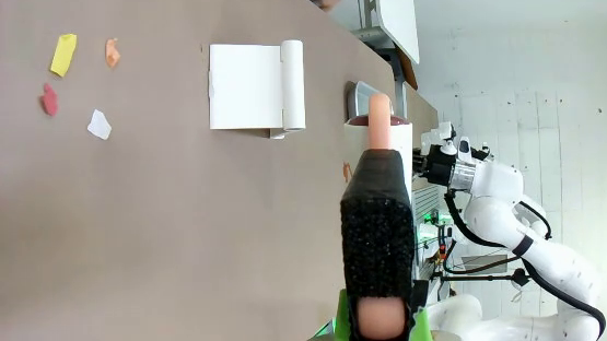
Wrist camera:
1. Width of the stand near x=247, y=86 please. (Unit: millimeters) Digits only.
112
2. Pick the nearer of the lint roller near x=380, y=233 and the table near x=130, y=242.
lint roller
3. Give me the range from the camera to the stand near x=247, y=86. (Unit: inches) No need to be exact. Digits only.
18
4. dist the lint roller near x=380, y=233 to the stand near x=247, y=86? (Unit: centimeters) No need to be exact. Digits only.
40
